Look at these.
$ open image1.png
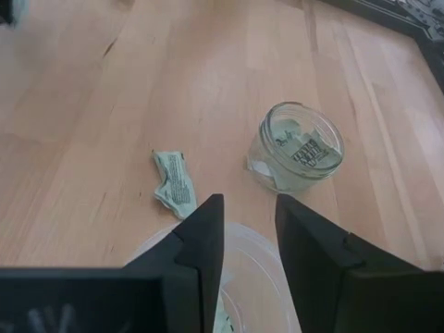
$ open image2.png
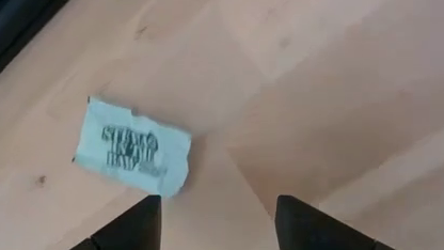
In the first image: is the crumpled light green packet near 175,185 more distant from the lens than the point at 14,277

yes

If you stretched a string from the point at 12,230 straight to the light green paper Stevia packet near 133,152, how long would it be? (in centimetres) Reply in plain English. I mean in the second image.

distance from the point at 12,230 to the light green paper Stevia packet near 133,152 is roughly 8.2 centimeters

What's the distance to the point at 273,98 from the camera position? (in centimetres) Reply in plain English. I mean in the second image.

The estimated depth of the point at 273,98 from the camera is 13.8 centimeters.

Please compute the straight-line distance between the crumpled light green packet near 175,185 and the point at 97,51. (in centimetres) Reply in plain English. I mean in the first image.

The crumpled light green packet near 175,185 and the point at 97,51 sit about 16.2 centimeters from each other.

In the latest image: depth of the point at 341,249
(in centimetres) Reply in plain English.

The z-distance from the camera to the point at 341,249 is 7.1 centimeters.

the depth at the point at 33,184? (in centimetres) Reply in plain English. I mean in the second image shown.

Along the camera's viewing axis, the point at 33,184 is 16.2 centimeters out.

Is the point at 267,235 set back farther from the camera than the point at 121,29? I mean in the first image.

no

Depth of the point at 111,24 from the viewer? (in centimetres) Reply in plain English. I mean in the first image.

The estimated depth of the point at 111,24 from the camera is 31.8 centimeters.

